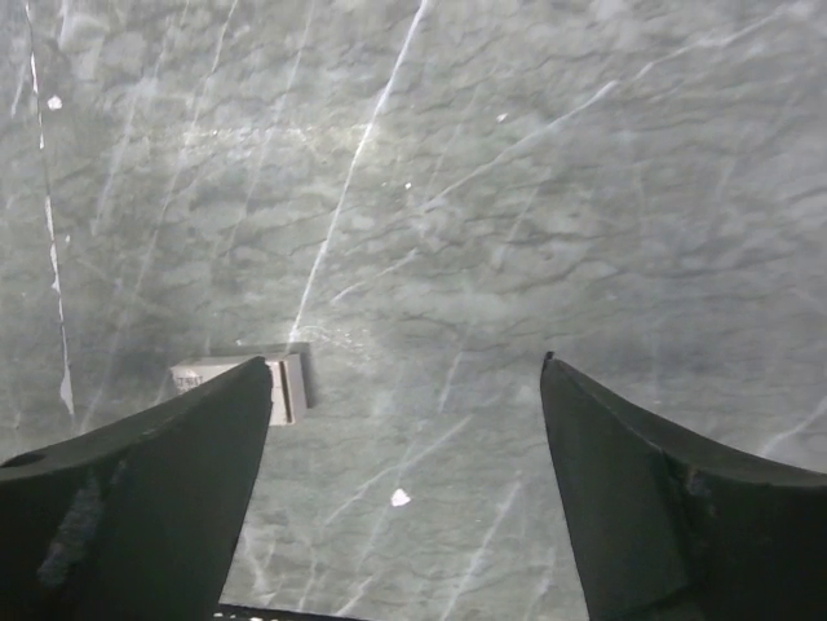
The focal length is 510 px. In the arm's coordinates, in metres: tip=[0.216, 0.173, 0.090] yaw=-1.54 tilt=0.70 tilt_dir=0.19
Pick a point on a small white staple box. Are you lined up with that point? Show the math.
Small white staple box: pixel (194, 371)
Going straight down, the gripper lands at: (438, 316)
Error right in the image ≈ -0.109 m
Error up in the image ≈ -0.025 m
Image right, in the arm's axes = (cos(yaw), sin(yaw)) = (cos(-1.54), sin(-1.54)) = (0.031, -1.000)
Image up, in the arm's axes = (-sin(yaw), cos(yaw)) = (1.000, 0.031)
Move = error right × image right + error up × image up = -0.109 × (0.031, -1.000) + (-0.025) × (1.000, 0.031) = (-0.028, 0.108) m
Target = tip + move = (0.216, 0.173) + (-0.028, 0.108) = (0.188, 0.281) m
Length of the move = √((-0.028)² + 0.108²) = 0.112 m
Lined up (within 0.02 m)? 0.112 ≥ 0.02, so no
